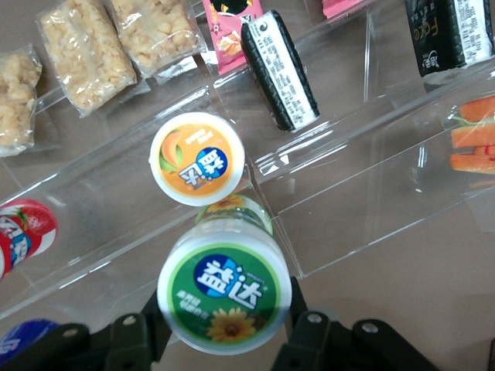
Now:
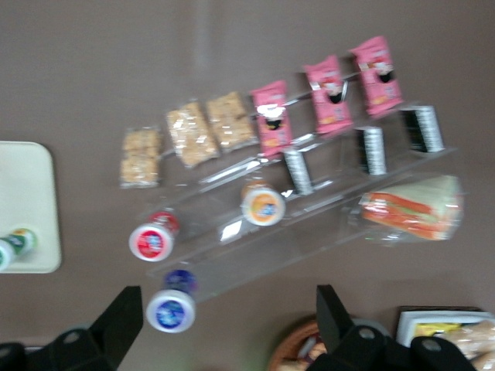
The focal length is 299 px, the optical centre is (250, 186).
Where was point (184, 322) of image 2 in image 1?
out of view
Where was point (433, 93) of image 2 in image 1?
out of view
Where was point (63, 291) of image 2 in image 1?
out of view
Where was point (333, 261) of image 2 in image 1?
[372, 268]
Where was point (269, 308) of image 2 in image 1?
[268, 354]
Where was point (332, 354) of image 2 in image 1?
on the gripper
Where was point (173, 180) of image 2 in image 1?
[77, 146]
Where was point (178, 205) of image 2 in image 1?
[91, 189]
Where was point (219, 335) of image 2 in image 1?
out of view
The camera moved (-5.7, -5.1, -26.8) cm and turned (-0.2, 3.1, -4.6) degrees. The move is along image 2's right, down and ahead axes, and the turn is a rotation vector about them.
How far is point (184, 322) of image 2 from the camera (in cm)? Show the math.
Match in image 1: out of view, so can't triangulate
Depth by eye ≈ 39.8 cm
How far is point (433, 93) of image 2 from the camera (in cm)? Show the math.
Match in image 1: out of view, so can't triangulate
Depth by eye ≈ 58.7 cm
